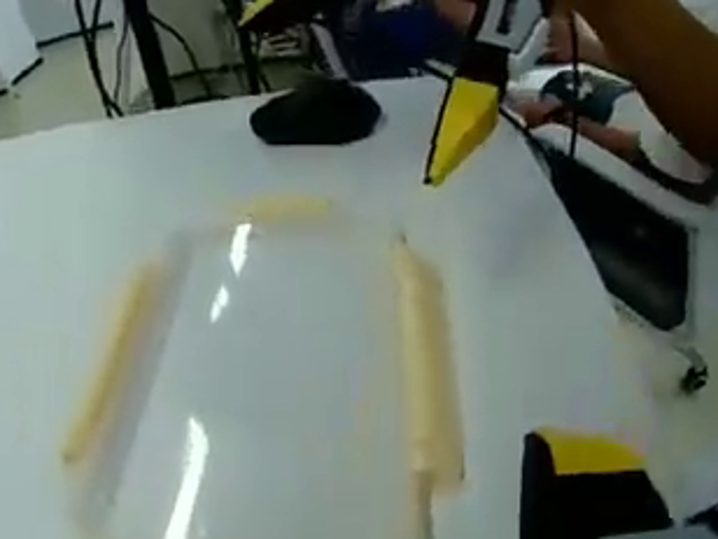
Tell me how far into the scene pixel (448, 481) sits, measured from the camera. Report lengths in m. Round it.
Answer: Roughly 0.17 meters.
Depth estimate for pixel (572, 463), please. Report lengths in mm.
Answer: Roughly 94 millimeters.
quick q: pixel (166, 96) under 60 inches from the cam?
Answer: Yep.
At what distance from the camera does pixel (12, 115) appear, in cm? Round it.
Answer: Roughly 246 centimeters.
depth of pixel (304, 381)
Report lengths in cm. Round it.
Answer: Roughly 21 centimeters.
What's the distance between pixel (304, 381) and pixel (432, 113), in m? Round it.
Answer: Roughly 0.26 meters.
